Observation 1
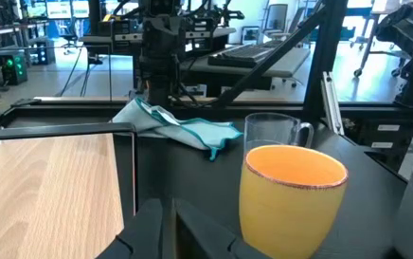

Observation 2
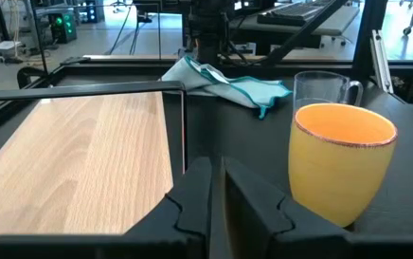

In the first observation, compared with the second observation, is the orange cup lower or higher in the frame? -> lower
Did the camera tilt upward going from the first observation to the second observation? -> no
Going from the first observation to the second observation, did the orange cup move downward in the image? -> no
